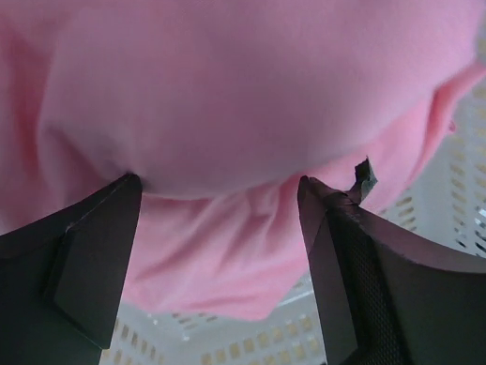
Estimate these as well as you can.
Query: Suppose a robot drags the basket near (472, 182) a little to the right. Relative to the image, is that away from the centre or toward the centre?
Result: Away from the centre.
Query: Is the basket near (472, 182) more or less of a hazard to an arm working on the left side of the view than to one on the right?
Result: Less.
